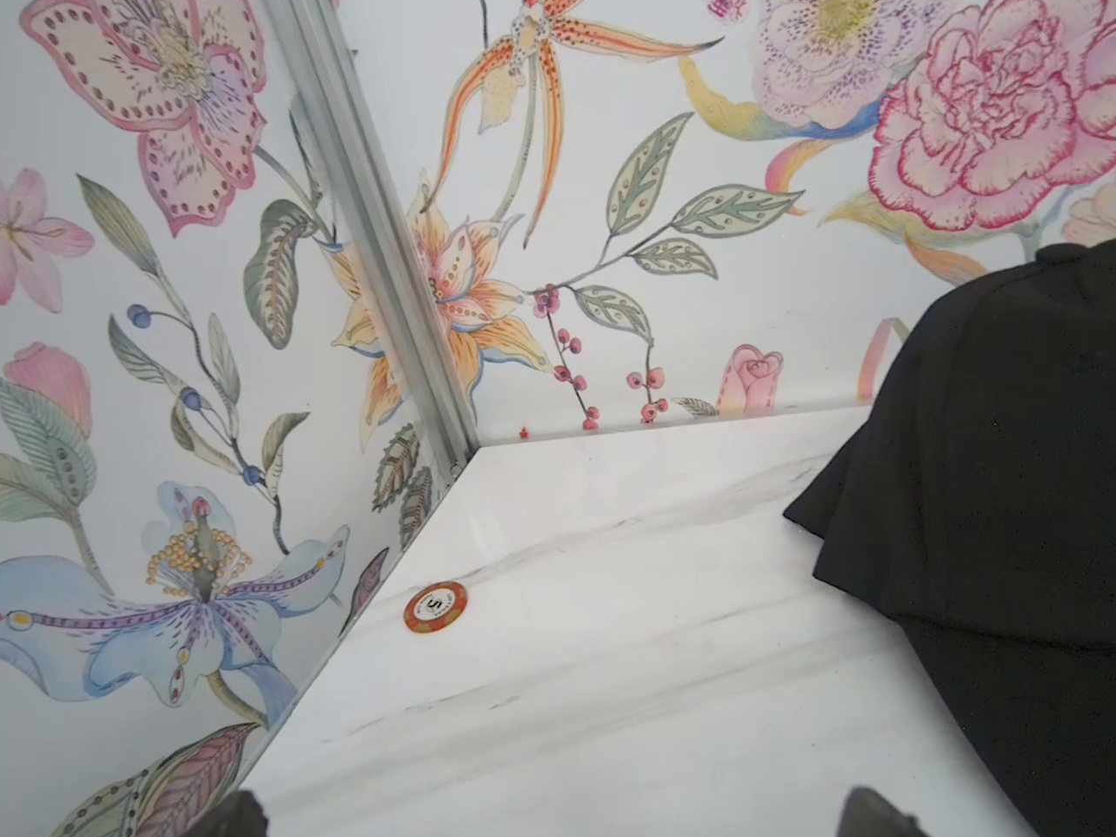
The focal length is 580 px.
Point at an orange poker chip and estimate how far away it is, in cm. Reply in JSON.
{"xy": [438, 604], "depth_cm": 35.1}
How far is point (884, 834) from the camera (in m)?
0.083
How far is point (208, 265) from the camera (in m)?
0.357
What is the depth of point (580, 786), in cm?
23.4
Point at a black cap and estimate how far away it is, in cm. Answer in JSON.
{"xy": [1101, 500], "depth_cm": 18.6}
